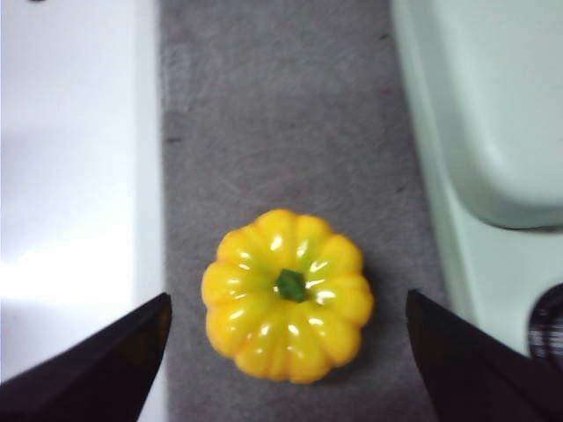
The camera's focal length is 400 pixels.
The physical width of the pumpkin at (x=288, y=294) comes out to 6.8 centimetres.
